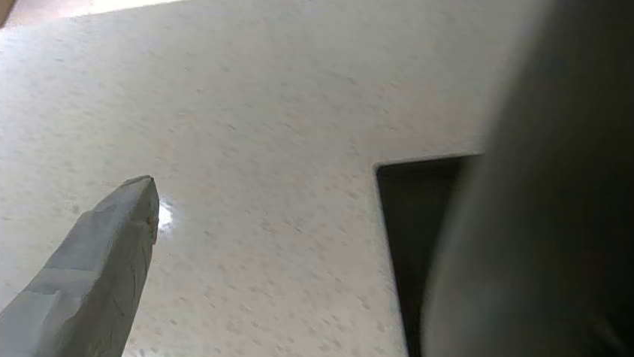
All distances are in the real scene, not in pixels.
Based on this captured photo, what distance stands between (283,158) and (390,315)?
0.135 m

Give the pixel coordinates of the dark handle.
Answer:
[600, 204]

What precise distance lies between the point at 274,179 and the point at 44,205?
0.557 feet

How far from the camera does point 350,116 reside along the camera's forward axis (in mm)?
358

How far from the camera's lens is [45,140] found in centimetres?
39.1

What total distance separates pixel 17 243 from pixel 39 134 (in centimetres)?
11.1

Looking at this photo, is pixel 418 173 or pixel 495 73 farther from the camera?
pixel 495 73

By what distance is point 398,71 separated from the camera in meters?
0.381

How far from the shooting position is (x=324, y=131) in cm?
35.2

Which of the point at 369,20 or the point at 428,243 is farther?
the point at 369,20

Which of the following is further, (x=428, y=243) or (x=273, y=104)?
(x=273, y=104)

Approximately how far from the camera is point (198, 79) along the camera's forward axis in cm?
41.2

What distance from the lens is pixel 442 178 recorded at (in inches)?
11.75

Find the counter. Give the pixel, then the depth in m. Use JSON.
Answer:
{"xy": [263, 128], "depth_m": 0.362}

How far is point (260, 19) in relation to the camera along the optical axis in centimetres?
45.4

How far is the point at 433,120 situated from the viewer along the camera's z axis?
1.130 feet

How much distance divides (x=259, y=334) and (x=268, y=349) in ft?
0.035

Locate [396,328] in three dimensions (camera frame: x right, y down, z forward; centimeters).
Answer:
(4.1, 7.9, 25.3)

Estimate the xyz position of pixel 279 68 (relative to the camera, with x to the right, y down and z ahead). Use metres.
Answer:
(-0.031, -0.089, 0.405)
